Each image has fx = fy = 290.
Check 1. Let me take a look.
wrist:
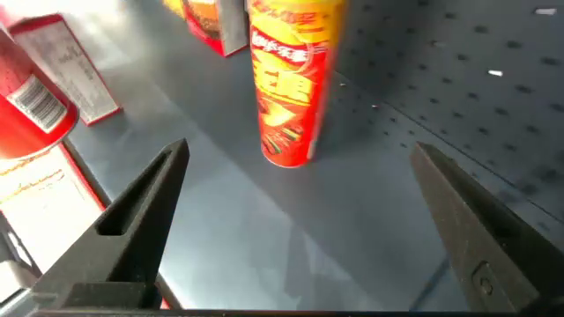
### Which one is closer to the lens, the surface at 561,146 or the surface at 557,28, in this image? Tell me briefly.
That's the surface at 557,28.

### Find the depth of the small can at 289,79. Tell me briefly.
Somewhere near 9.3 inches.

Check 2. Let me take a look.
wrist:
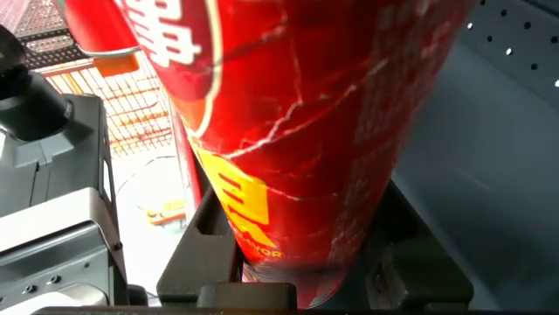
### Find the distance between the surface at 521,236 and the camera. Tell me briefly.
Somewhere near 7.8 inches.

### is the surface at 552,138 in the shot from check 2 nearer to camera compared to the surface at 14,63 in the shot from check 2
Yes

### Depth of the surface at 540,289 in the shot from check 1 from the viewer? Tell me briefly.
About 2.5 inches from the camera.

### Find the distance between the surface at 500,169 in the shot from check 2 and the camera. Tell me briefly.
Depth: 9.1 inches.

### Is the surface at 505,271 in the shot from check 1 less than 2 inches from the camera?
No

